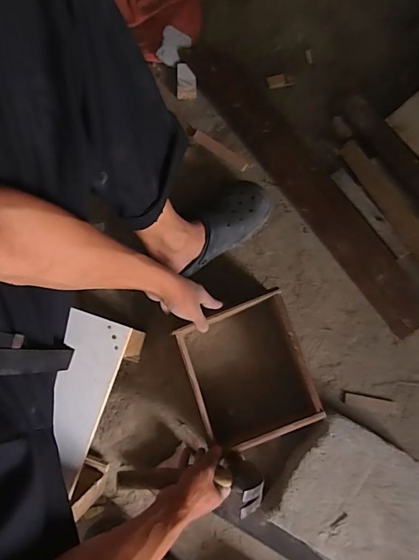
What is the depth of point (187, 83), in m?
0.783
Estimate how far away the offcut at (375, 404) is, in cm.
68.3
